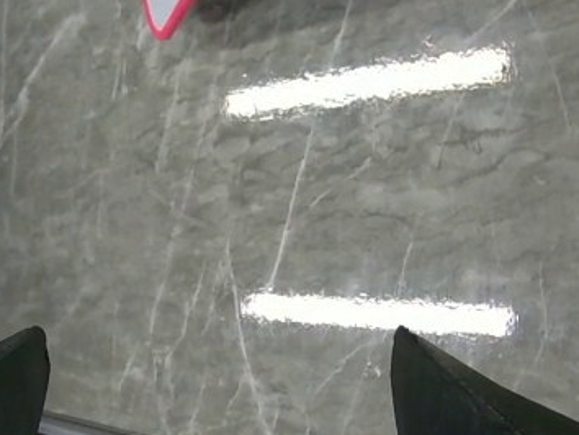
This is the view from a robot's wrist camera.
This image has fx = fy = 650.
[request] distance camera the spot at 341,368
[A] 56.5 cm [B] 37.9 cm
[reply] [B]
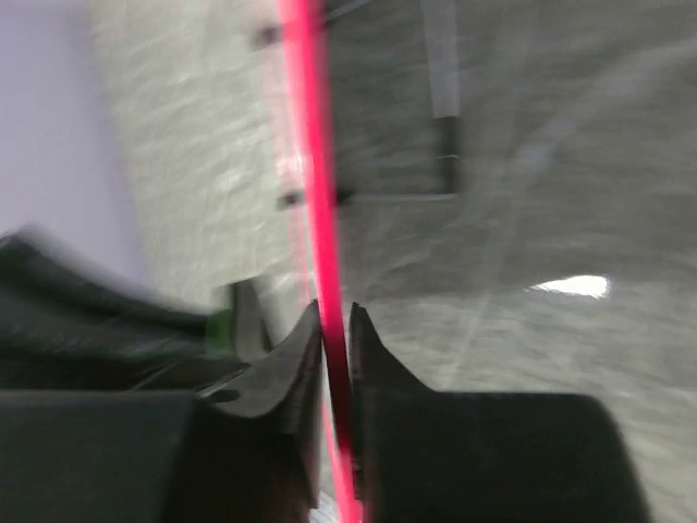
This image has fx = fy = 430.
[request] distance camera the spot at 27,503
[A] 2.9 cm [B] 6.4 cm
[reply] [A]
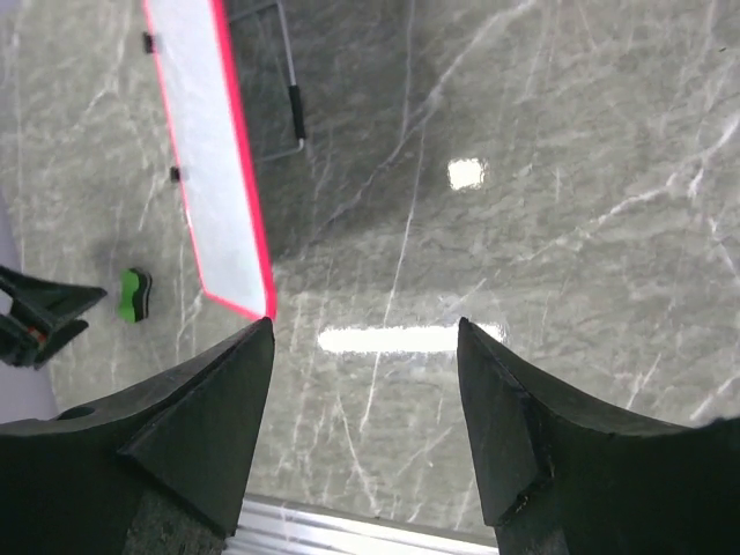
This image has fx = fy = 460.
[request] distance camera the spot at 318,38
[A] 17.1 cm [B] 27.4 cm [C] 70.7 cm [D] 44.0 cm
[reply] [D]
